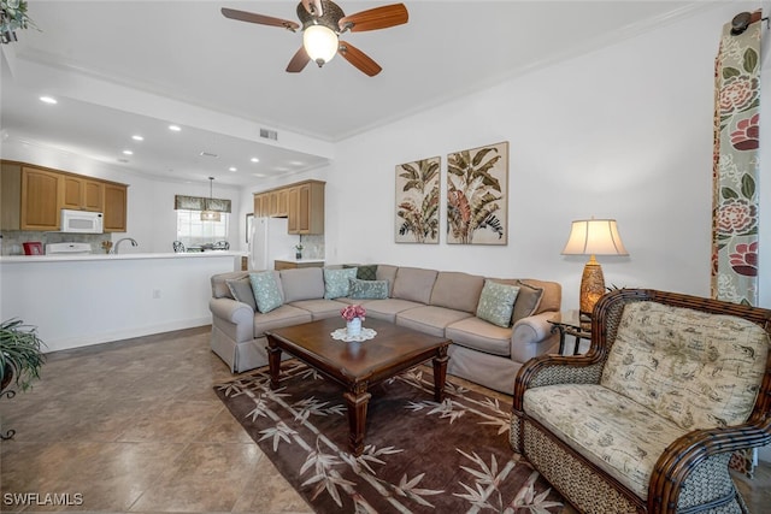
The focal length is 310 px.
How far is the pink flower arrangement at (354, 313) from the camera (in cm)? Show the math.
Edge pixels: (340, 313), (365, 311)
True size ≈ 20.4 cm
Size in pixels = √((365 − 340)² + (313 − 311)²) = 25 px
Depth = focal length × true size / size in pixels = 310 × 20.4 / 25 = 253.0 cm
